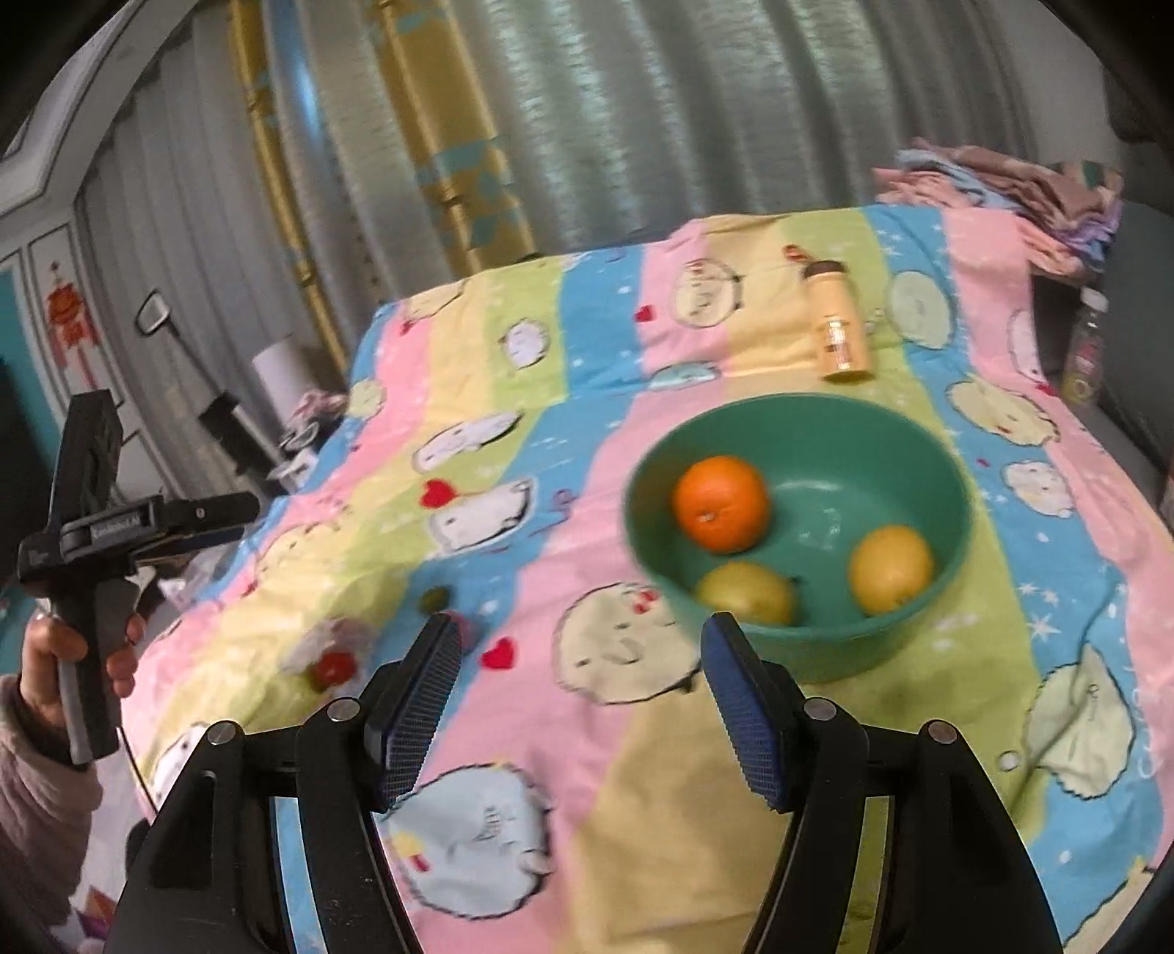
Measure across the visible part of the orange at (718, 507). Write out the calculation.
Physical span ≈ 6.3 cm
Opposite edges: (677, 521), (767, 491)
Span in the image = √((767 − 677)² + (521 − 491)²) = 95 px
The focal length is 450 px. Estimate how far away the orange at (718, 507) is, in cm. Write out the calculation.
Depth = focal length × physical span / span in the image = 450 × 6.3 / 95 = 29.8 cm
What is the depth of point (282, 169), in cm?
83.2
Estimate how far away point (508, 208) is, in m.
0.942
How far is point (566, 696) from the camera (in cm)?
24.2
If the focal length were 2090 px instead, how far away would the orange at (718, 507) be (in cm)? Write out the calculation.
Depth = focal length × physical span / span in the image = 2090 × 6.3 / 95 = 138.6 cm
